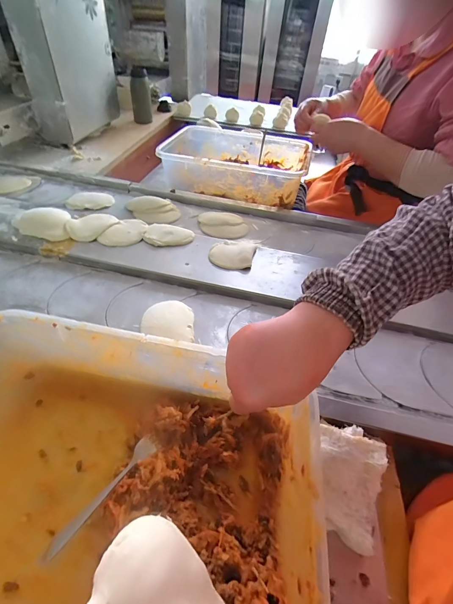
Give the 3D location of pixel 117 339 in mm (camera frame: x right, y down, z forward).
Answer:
(-123, 42, 332)

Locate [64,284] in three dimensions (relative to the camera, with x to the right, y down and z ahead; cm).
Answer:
(-28.3, -3.1, 51.4)

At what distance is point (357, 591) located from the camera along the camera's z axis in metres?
0.29

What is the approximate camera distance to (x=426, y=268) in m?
0.27

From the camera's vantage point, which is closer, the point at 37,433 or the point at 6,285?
the point at 37,433

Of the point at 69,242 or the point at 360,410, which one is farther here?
the point at 69,242

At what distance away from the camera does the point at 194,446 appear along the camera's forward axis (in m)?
0.36

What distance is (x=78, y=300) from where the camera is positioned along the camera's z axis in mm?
489

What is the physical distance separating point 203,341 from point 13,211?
0.53 m

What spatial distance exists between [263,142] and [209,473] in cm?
87.5

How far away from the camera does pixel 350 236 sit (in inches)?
27.85

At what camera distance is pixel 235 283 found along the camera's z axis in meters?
0.52

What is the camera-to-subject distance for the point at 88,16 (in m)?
0.82

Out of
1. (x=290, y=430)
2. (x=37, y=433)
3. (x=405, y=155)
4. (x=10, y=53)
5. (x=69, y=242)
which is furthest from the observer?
(x=10, y=53)

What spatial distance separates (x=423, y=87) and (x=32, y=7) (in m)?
0.91

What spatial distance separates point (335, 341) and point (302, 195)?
29.13 inches

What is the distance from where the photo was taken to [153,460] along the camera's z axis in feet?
1.07

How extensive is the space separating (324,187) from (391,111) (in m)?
0.32

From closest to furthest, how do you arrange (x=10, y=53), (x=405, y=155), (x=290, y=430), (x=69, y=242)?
(x=290, y=430) → (x=69, y=242) → (x=405, y=155) → (x=10, y=53)

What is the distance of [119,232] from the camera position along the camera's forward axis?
58.7 cm

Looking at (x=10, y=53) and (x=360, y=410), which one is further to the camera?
(x=10, y=53)

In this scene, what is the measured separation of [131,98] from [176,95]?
1.266ft

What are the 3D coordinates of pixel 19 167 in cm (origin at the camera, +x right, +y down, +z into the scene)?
(-56.1, -36.5, 79.8)
